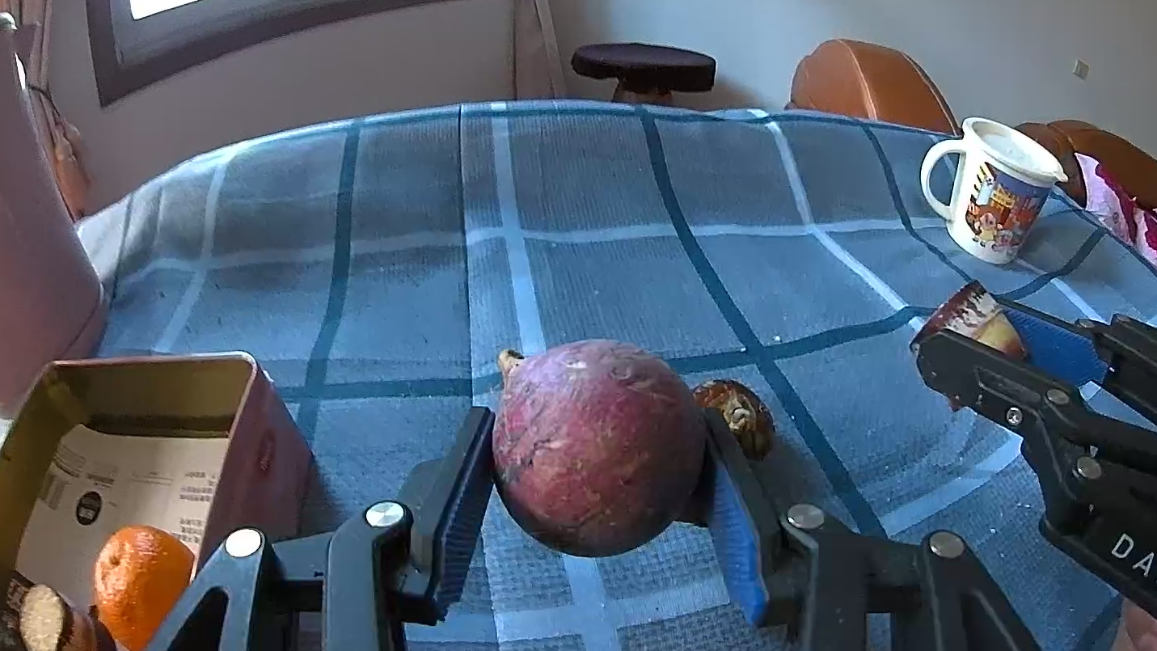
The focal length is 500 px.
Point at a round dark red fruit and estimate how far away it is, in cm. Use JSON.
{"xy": [601, 435], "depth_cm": 8.7}
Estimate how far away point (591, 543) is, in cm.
8.7
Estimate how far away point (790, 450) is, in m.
0.179
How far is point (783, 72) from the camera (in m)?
2.166
